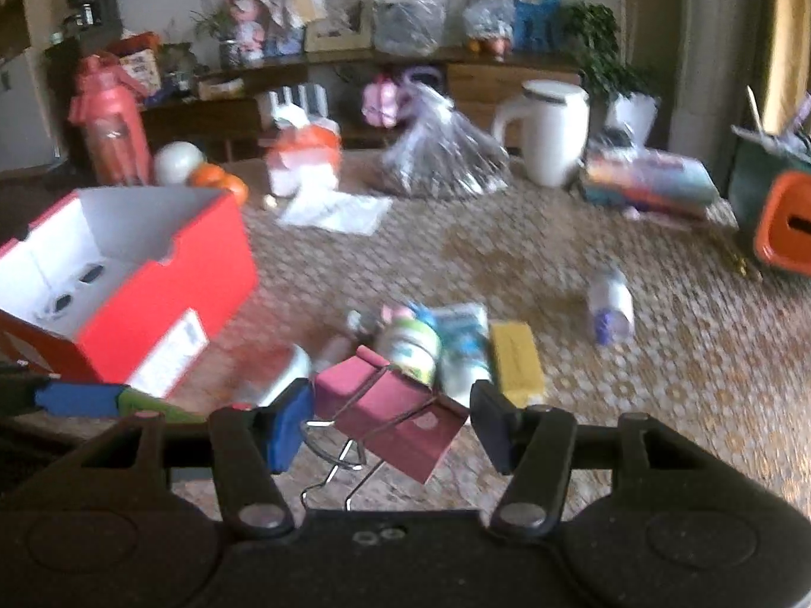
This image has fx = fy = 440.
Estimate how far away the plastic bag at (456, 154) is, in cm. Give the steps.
Real size ~ 15.1 cm
Edges: (401, 136), (508, 172)
Size in the image = sqrt((508 - 401)**2 + (172 - 136)**2) = 113 px
Distance from the camera = focal length * real size / size in the image = 440 * 15.1 / 113 = 58.8 cm
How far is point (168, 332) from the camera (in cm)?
32.3
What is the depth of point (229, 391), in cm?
33.4
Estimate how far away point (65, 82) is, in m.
1.918
